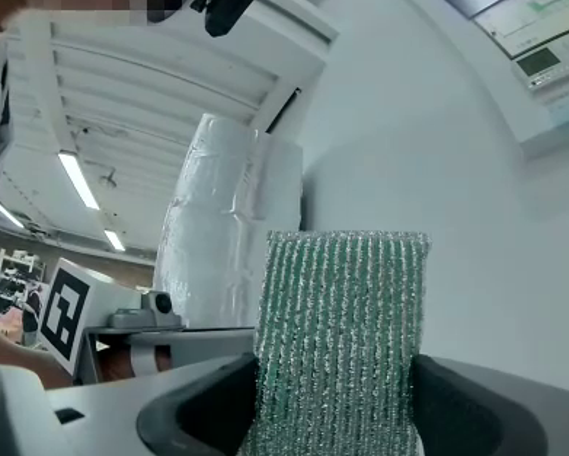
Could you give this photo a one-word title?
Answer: Grip
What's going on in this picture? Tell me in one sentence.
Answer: A gripper with dark fingers holds a glittery green and silver striped sponge in a bright indoor room with pale walls and long ceiling lights.
please estimate depth for the point at <478, 108>
(Unit: inches) Return JSON.
Answer: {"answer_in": 12}
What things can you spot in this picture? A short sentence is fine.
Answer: I can see a striped green and silver scrubbing sponge, dark gripper fingers, a black and white square marker, a large whitish wrapped-looking object, a pale wall and ceiling lights.
Distance of the green scrubber at <339, 354> from the lens, in inches? Return JSON.
Answer: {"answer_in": 3}
